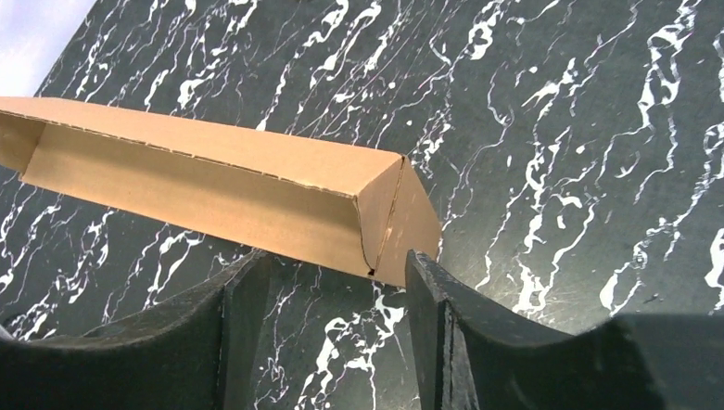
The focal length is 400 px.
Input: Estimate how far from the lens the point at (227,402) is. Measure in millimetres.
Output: About 98 mm.
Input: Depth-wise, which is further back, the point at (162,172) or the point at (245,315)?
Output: The point at (162,172).
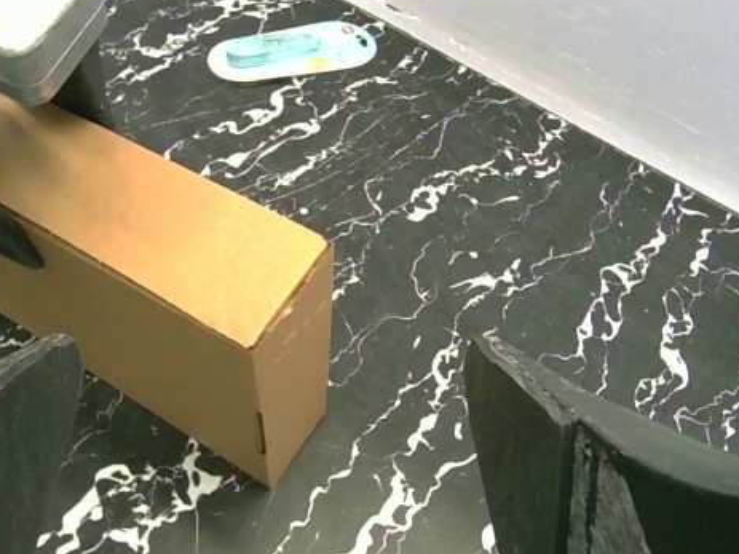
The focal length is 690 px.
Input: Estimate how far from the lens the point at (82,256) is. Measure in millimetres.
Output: About 280 mm.
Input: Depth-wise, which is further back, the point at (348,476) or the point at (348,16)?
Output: The point at (348,16).
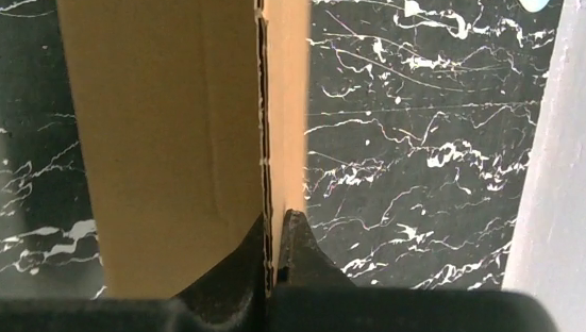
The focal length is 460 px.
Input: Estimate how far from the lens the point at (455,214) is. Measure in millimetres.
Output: About 523 mm.
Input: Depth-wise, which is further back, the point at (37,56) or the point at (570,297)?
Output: The point at (570,297).
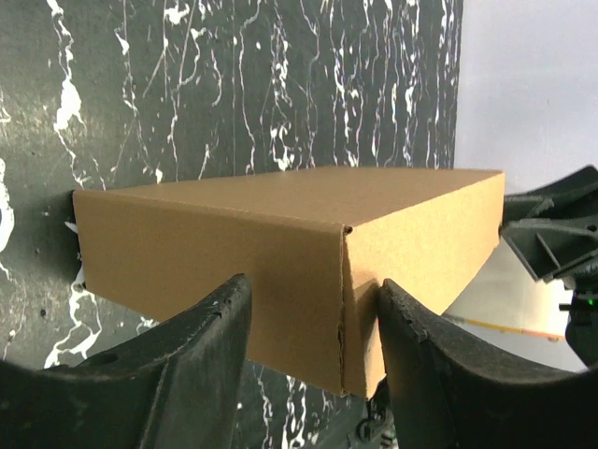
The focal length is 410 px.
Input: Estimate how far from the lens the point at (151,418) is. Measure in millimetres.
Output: About 61 mm.
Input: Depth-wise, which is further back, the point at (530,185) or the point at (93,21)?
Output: The point at (530,185).
